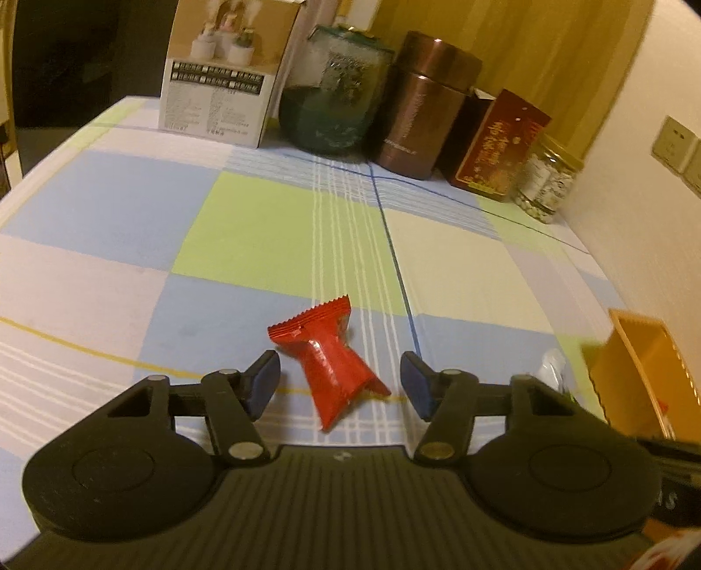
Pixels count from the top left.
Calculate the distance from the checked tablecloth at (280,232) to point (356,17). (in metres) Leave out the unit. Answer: 0.34
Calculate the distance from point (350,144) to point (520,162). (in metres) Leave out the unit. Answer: 0.27
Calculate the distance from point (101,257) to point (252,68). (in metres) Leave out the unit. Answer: 0.24
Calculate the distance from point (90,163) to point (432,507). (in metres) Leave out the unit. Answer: 0.37
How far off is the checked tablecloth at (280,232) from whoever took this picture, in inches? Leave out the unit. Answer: 10
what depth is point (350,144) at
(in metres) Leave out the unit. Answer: 0.39
